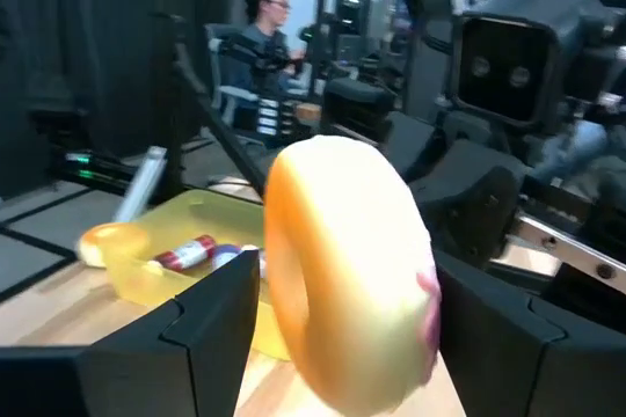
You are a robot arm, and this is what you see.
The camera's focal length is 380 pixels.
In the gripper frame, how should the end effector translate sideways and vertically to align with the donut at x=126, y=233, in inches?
left by 9.3 inches, down by 5.3 inches
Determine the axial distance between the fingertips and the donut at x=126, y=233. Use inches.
roughly 12.4 inches
